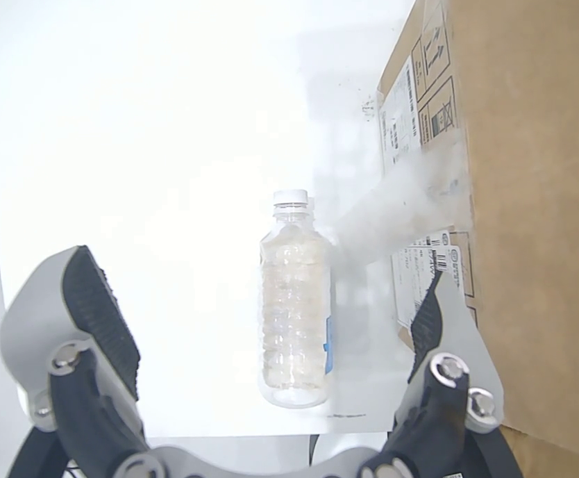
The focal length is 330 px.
**does pixel x=30, y=15 sit further than 80 cm away from the lens
Answer yes or no.**
No.

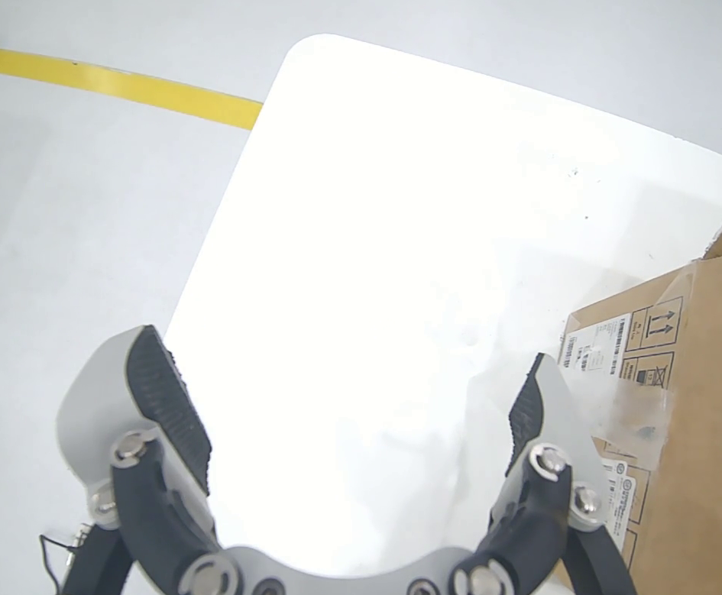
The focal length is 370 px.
**does pixel x=246, y=523 sit further than 19 cm away from the lens
Answer yes or no.**
Yes.

